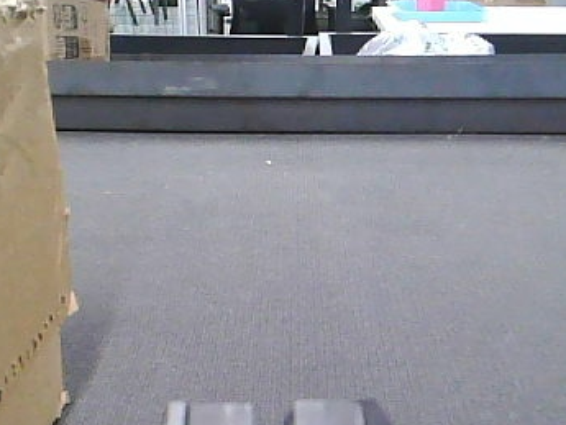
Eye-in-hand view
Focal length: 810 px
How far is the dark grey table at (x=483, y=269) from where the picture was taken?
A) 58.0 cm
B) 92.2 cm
A
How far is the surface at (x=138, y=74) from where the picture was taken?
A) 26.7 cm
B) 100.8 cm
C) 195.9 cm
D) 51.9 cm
B
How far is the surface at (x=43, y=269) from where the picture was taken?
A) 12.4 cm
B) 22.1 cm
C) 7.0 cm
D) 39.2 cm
D
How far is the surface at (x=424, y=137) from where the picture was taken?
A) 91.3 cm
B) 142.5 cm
A
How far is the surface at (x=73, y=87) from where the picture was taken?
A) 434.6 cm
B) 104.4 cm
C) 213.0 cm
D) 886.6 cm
B
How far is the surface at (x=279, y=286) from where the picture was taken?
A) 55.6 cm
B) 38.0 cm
A
